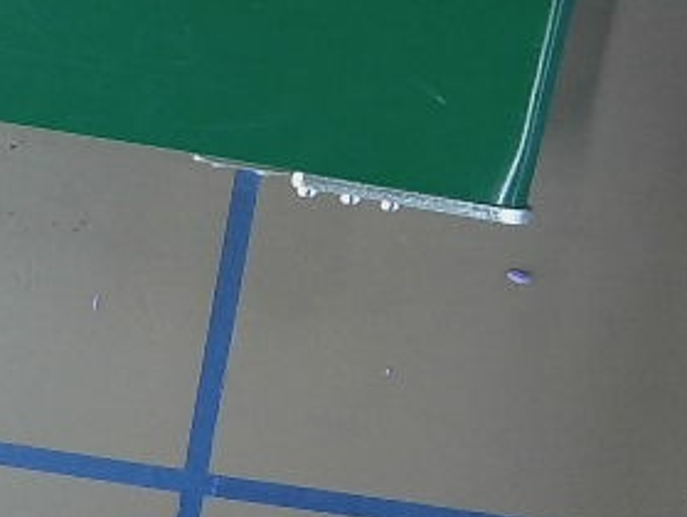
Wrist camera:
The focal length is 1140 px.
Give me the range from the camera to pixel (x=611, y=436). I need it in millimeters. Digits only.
497

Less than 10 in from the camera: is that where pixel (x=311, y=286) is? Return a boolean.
false

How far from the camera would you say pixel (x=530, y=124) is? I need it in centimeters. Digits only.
37.9

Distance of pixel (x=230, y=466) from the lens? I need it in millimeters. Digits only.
482

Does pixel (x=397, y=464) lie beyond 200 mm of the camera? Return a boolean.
true

